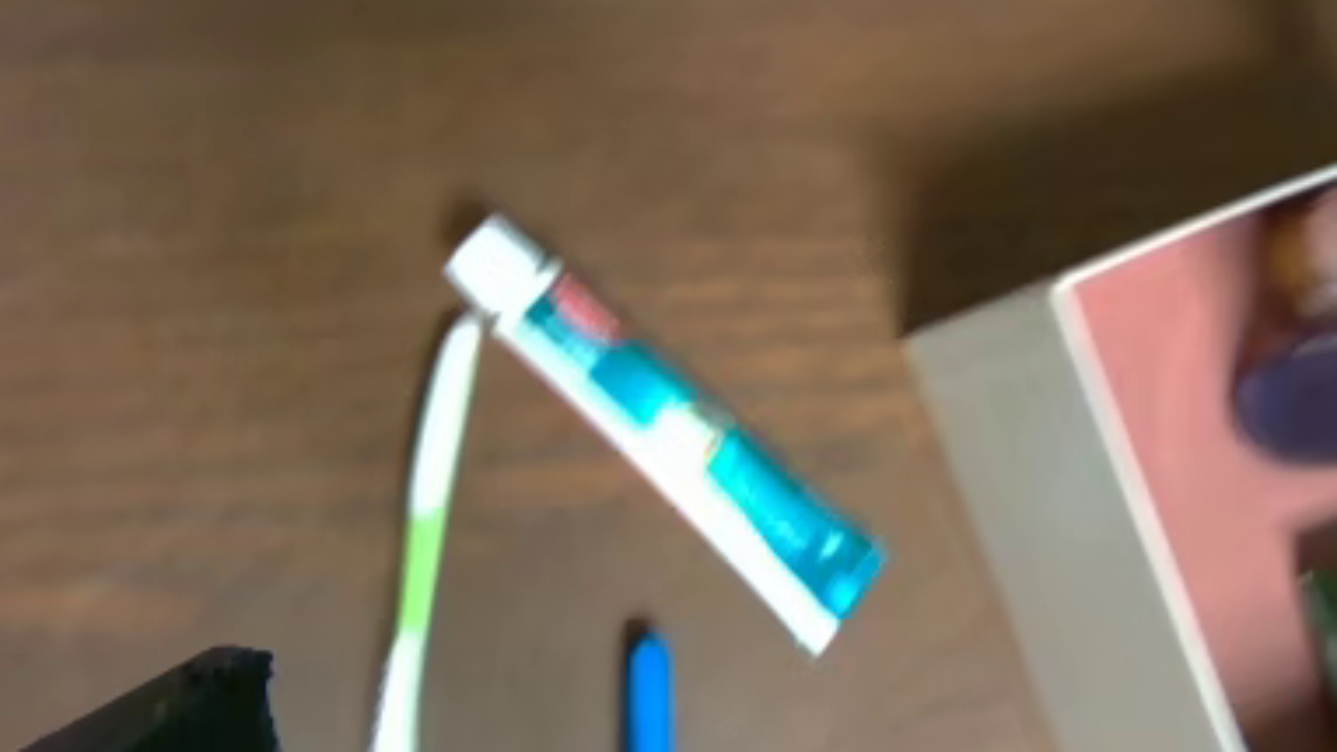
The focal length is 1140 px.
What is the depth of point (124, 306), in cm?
28.3
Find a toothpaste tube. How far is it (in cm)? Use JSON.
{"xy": [799, 554], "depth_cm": 31.0}
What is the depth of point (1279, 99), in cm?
40.3
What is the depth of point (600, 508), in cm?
30.7
